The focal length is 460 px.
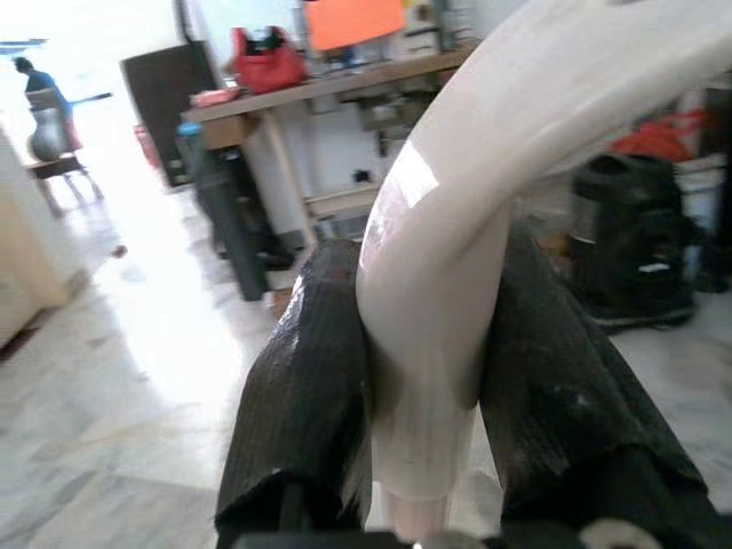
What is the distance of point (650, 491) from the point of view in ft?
0.28

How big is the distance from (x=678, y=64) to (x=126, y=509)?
1253 millimetres

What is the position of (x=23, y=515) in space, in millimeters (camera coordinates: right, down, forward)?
(-793, 571, 1069)

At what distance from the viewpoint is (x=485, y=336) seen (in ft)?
0.22

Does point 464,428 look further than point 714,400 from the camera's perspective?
No

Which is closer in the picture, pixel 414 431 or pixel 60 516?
pixel 414 431

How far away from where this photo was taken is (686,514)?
3.39 inches

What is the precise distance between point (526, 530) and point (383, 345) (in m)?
0.07

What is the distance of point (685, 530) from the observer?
91 millimetres

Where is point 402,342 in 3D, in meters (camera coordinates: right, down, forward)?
(0.005, 0.011, 0.066)

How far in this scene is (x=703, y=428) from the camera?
2.995 feet

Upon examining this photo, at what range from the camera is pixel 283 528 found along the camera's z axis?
0.275 feet

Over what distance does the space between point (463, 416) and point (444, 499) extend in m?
0.04

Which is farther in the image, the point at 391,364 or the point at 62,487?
the point at 62,487

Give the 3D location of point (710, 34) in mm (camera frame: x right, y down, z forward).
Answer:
(53, -36, 71)

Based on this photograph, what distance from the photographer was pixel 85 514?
3.400 ft

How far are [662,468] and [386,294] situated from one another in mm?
70

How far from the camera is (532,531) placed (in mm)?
101

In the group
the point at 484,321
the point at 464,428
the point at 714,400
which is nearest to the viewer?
the point at 484,321

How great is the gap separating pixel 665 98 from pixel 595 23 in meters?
0.02

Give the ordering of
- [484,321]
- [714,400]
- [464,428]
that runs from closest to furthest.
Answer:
1. [484,321]
2. [464,428]
3. [714,400]

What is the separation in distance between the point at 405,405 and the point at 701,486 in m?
0.06

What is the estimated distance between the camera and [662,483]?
0.285 ft
